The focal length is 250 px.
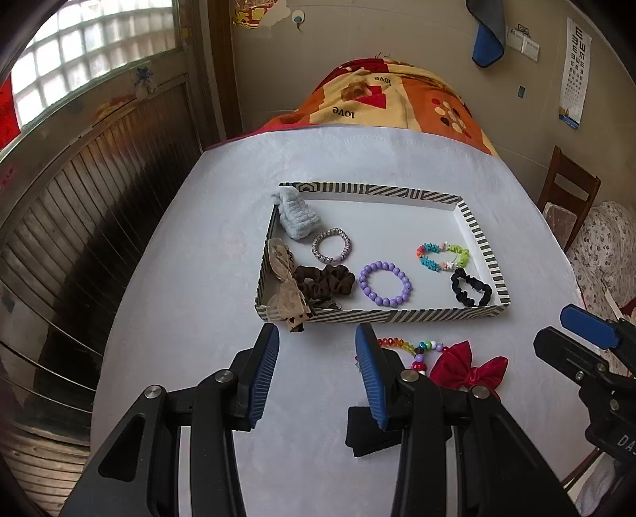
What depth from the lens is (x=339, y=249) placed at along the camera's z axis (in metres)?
0.34

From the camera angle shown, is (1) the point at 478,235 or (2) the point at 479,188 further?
(2) the point at 479,188

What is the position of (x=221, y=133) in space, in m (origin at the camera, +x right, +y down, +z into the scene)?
(-0.333, -0.457, 0.707)

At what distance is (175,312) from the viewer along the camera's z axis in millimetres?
280

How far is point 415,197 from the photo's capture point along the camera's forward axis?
0.40m

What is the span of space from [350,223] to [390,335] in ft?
0.61

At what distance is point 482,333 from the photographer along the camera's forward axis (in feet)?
0.87

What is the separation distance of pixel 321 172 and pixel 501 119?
788mm

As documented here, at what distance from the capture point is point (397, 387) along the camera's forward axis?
0.245 feet

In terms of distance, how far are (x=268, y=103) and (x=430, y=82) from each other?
21.66 inches

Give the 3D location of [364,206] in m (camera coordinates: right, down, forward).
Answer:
(0.079, -0.102, 0.402)

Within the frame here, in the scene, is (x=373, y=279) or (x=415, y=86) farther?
(x=415, y=86)

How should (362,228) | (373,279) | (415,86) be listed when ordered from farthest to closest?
(415,86)
(362,228)
(373,279)

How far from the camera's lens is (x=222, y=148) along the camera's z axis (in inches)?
19.05

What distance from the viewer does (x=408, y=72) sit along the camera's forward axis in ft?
1.75

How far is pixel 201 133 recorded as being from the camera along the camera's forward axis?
0.61 meters

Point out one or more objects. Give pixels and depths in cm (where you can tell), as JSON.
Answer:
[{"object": "orange patterned blanket", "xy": [398, 100], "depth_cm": 49.7}, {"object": "wooden chair", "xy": [569, 191]}, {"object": "black hair tie", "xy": [471, 287]}, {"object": "slatted wooden wall", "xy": [80, 207]}, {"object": "beige ribbon bow", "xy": [284, 292], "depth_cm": 25.0}, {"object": "pale blue scrunchie", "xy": [296, 217], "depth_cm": 32.8}]

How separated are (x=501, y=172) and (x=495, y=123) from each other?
0.39 metres
